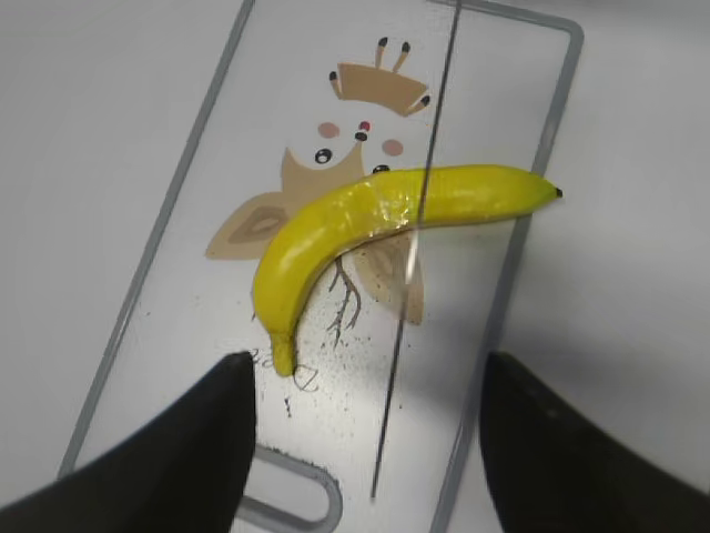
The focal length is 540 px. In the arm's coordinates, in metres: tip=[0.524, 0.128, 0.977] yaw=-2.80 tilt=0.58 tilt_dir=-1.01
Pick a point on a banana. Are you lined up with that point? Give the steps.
Banana: pixel (375, 208)
Spot straight below the gripper: (411, 378)
Gap right in the picture ≈ -0.017 m
Gap up in the picture ≈ 0.092 m
Picture right, in the arm's axes = (cos(yaw), sin(yaw)) = (cos(-2.80), sin(-2.80)) = (-0.942, -0.335)
Picture up, in the arm's axes = (-sin(yaw), cos(yaw)) = (0.335, -0.942)
Move = gap right × picture right + gap up × picture up = -0.017 × (-0.942, -0.335) + 0.092 × (0.335, -0.942) = (0.047, -0.081) m
New position = tip + move = (0.524, 0.128) + (0.047, -0.081) = (0.571, 0.047) m
Distance to move = √(0.047² + (-0.081)²) = 0.094 m
Lined up (within 0.02 m)? 0.094 ≥ 0.02, so no
